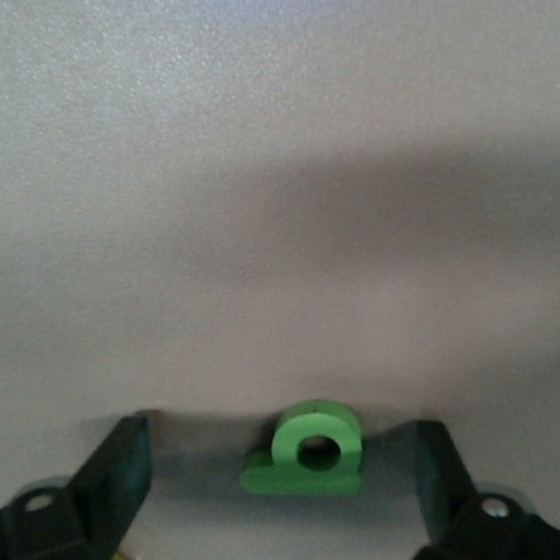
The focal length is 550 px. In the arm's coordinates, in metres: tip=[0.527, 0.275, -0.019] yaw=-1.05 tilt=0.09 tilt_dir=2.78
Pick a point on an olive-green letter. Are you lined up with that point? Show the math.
Olive-green letter: at (316, 453)
Spot straight below the gripper: (285, 440)
Error right in the picture ≈ 0.010 m
Error up in the picture ≈ 0.005 m (as if seen from straight overhead; perspective puts the point's pixel below the landing spot)
Picture right, in the arm's axes = (cos(yaw), sin(yaw)) = (cos(-1.05), sin(-1.05)) = (0.498, -0.867)
Picture up, in the arm's axes = (-sin(yaw), cos(yaw)) = (0.867, 0.498)
Move = error right × picture right + error up × picture up = 0.010 × (0.498, -0.867) + 0.005 × (0.867, 0.498) = (0.009, -0.006) m
Goal = tip + move = (0.527, 0.275) + (0.009, -0.006) = (0.536, 0.269) m
Distance to move = √(0.009² + (-0.006)²) = 0.011 m
Lined up (within 0.02 m)? 0.011 < 0.02, so yes
